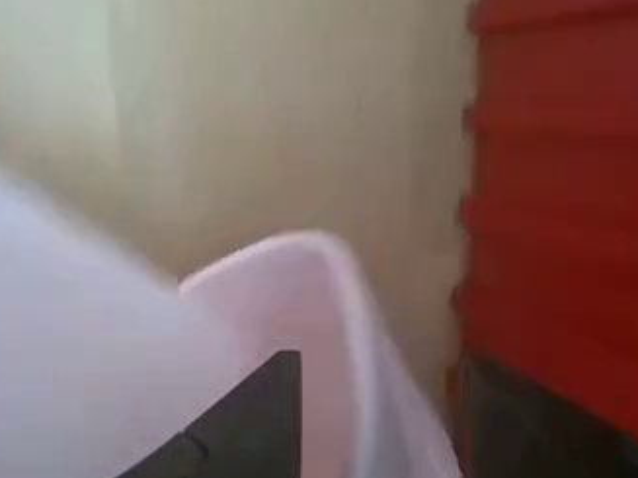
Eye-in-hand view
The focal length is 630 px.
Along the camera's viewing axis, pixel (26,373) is 15.4 centimetres out.
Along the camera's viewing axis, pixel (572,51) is 16.5 centimetres out.
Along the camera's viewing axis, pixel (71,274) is 15.6 centimetres out.
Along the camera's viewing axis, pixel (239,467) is 6.4 centimetres out.
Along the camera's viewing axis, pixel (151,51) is 16.0 centimetres out.
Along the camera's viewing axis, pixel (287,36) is 17.7 centimetres out.
